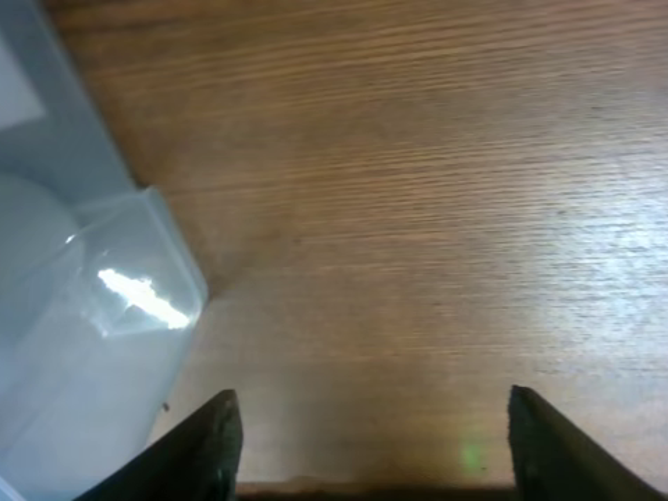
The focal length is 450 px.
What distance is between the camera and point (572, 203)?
18.4cm

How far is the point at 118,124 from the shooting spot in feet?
0.646

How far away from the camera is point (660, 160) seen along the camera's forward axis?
0.169 metres

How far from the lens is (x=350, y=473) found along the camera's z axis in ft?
1.015

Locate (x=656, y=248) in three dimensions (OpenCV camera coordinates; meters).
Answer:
(0.142, -0.001, 0.188)

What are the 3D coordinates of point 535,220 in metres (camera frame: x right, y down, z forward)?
(0.088, -0.013, 0.191)

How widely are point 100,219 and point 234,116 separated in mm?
85

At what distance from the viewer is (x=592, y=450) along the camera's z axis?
0.065m

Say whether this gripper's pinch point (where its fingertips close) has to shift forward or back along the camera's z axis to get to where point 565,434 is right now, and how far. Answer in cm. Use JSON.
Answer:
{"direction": "back", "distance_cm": 2.6}

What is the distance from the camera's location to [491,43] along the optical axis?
6.20 inches

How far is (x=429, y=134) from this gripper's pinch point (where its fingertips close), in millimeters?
121

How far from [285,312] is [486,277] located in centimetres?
10.3

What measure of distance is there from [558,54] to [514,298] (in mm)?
110

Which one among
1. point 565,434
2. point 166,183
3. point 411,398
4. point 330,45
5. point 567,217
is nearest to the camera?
point 565,434

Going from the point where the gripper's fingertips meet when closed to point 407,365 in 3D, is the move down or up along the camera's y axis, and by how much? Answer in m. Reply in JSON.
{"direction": "down", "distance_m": 0.029}

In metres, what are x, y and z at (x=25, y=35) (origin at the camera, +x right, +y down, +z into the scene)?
(-0.118, -0.083, 0.181)

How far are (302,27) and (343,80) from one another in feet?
0.076

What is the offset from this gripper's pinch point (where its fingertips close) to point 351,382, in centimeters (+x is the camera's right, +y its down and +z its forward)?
(0.4, 4.1, 16.6)

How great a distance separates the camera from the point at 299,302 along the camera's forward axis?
9.21 inches

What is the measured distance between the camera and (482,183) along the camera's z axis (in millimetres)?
185

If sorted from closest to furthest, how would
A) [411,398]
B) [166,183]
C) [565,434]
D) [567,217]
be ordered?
[565,434] < [567,217] < [166,183] < [411,398]

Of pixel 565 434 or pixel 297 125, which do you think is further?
pixel 297 125

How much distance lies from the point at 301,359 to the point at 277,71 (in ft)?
0.505

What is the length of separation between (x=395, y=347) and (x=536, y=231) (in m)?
0.095

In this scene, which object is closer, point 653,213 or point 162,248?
point 653,213

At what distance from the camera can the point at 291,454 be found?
0.306m

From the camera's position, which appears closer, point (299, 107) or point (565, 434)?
point (565, 434)
